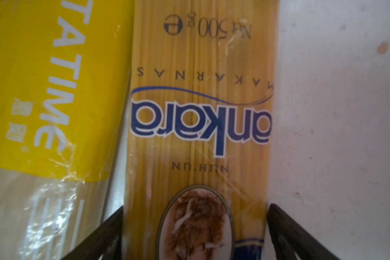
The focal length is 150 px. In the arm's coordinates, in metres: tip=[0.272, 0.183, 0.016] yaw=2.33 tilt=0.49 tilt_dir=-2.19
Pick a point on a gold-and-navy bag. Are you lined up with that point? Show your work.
Gold-and-navy bag: pixel (199, 111)
Where the gripper would land: (194, 212)
Offset right in the picture ~ 0.005 m
Offset up in the picture ~ 0.059 m
Picture right, in the arm's axes = (cos(yaw), sin(yaw)) = (cos(2.33), sin(2.33)) = (-0.688, 0.725)
Picture up, in the arm's axes = (-sin(yaw), cos(yaw)) = (-0.725, -0.688)
Move = offset right * picture right + offset up * picture up = 0.005 * (-0.688, 0.725) + 0.059 * (-0.725, -0.688) = (-0.046, -0.037) m
Goal = tip + move = (0.272, 0.183) + (-0.046, -0.037) = (0.226, 0.146) m
Length of the move = sqrt((-0.046)**2 + (-0.037)**2) = 0.059 m
Lined up (within 0.02 m)? 0.059 >= 0.02, so no
